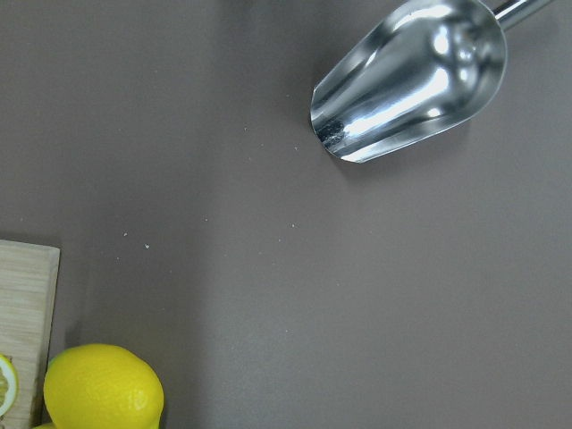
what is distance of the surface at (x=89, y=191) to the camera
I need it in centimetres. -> 33.4 centimetres.
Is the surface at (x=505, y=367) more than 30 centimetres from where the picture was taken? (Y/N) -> Y.
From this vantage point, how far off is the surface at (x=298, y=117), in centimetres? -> 34.3 centimetres.
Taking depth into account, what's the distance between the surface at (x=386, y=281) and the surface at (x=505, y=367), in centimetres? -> 13.3 centimetres.
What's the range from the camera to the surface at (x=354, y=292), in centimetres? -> 35.2 centimetres.
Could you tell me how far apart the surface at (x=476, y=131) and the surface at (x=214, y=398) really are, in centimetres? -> 31.7 centimetres.
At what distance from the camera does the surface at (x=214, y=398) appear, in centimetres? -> 34.7 centimetres.
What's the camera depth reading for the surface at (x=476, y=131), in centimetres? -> 35.3 centimetres.
